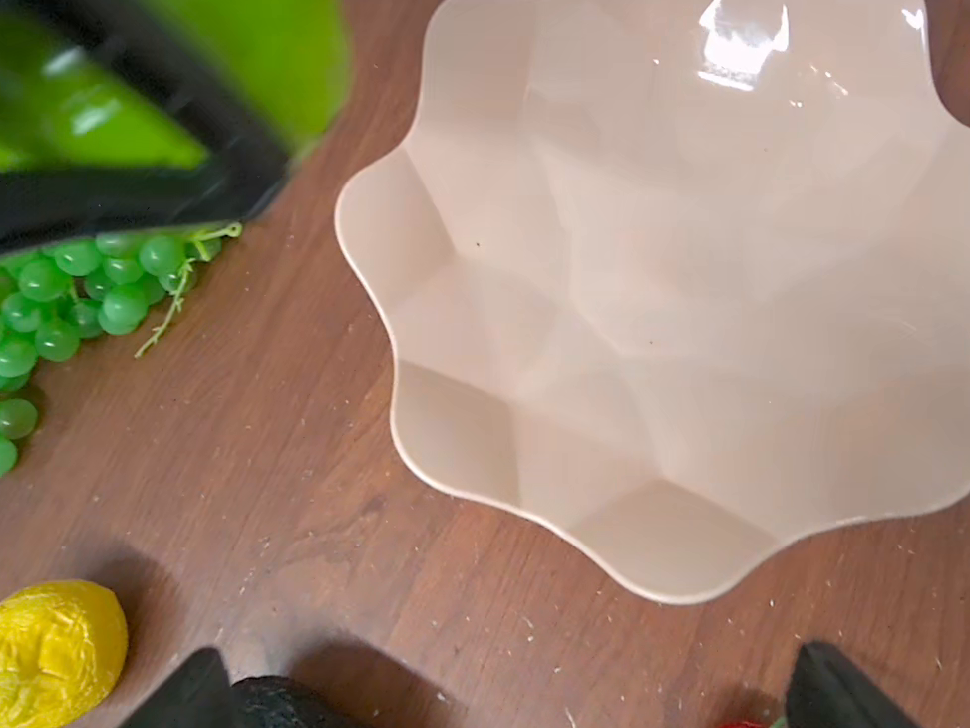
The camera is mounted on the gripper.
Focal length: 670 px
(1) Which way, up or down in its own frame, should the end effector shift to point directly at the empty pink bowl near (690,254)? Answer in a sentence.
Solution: Move down.
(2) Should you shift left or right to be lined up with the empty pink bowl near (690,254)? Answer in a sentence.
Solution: I'm going with right.
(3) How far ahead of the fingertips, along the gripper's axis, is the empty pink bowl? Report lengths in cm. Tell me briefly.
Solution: Looks like 22.0 centimetres.
